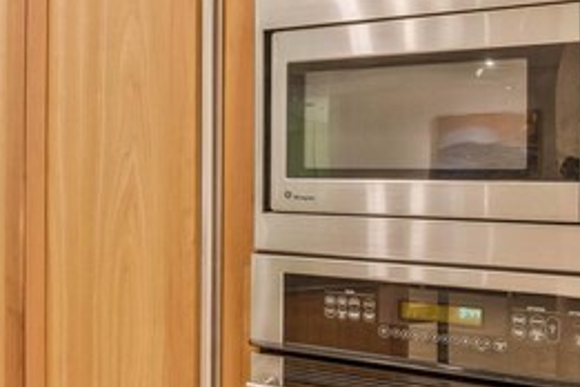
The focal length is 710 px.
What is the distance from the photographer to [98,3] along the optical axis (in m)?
1.37

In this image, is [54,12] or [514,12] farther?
[54,12]

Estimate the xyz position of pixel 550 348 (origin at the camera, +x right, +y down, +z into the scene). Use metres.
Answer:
(0.36, 0.22, 1.08)

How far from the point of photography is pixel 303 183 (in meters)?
1.21

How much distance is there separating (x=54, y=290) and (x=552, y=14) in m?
1.03

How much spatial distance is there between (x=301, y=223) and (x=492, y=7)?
1.44 ft

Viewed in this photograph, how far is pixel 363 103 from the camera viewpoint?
1.18 meters

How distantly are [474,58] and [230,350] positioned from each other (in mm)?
647

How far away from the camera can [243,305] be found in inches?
50.4

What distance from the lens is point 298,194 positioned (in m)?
1.21

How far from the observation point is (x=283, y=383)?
1231 millimetres

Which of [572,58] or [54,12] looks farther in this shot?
[54,12]

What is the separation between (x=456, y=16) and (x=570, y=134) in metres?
0.23

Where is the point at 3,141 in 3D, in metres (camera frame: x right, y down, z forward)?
(-0.64, -0.12, 1.49)

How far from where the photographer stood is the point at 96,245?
1384 millimetres

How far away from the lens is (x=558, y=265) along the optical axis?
1.07m

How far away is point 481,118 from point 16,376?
1070 millimetres

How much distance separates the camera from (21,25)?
1460mm

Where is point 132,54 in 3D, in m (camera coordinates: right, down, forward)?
(-0.31, -0.27, 1.35)

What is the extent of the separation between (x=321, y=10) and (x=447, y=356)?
59cm
